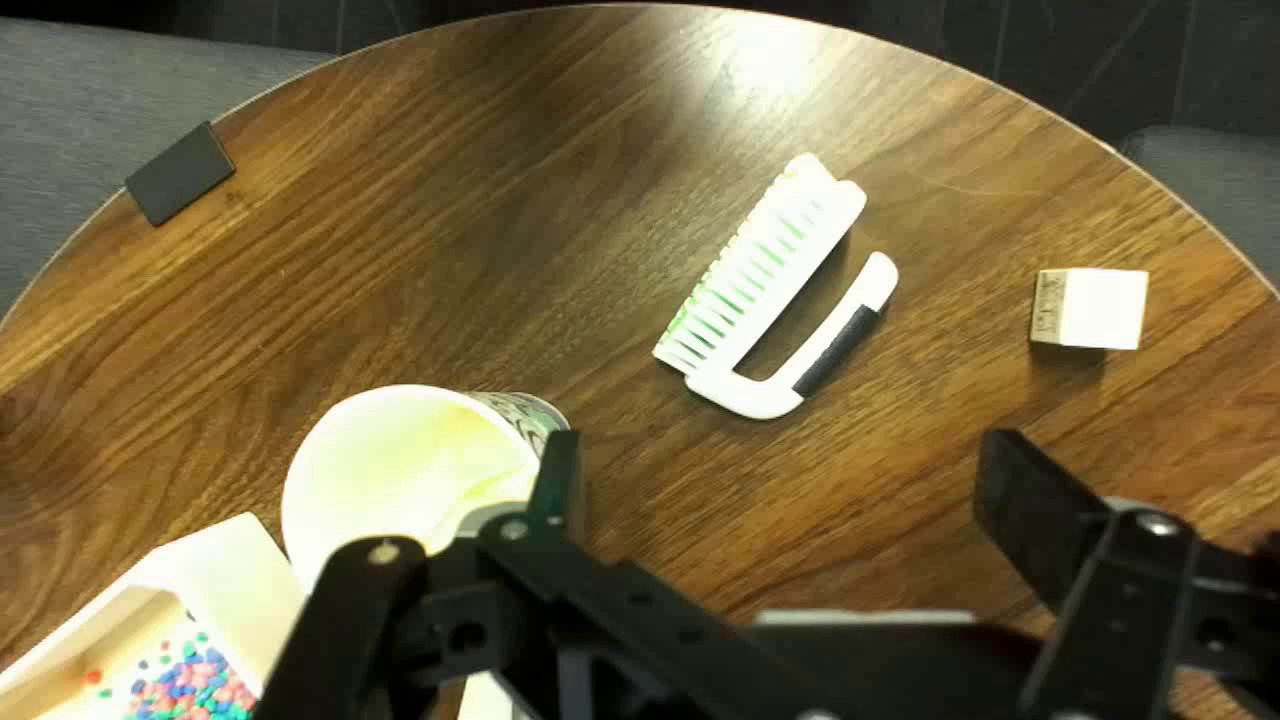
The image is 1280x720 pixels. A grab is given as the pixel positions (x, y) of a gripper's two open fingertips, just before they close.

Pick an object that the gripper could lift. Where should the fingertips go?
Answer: [[704, 237], [872, 358]]

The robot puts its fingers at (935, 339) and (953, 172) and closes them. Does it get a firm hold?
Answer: No

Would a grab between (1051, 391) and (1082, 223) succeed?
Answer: Yes

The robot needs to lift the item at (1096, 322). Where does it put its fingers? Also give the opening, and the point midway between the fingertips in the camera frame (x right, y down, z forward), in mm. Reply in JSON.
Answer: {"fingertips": [[1072, 360], [1080, 256]], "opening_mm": 44, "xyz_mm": [183, -24, 311]}

